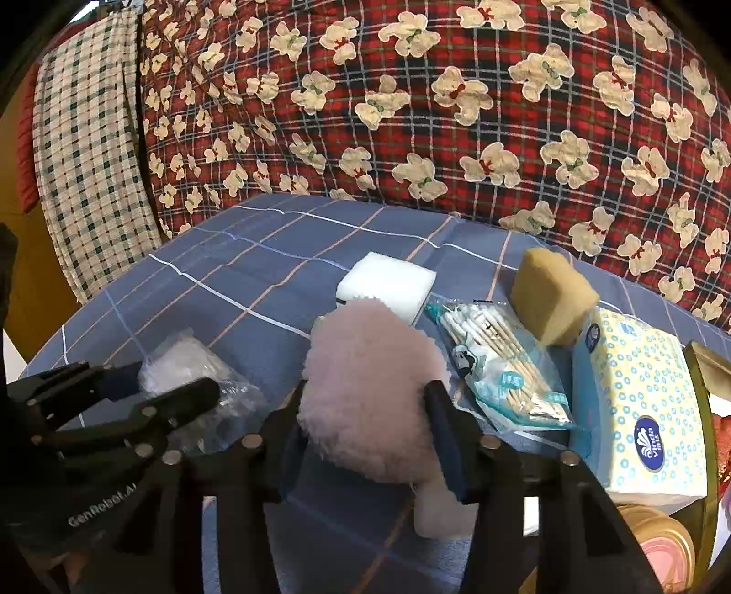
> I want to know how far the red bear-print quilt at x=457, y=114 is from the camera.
Depth: 25.7 centimetres.
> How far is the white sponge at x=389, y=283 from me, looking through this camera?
About 19.5 centimetres.
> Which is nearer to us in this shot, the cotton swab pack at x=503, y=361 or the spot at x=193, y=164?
the cotton swab pack at x=503, y=361
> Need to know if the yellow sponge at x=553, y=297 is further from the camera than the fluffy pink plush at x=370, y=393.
yes
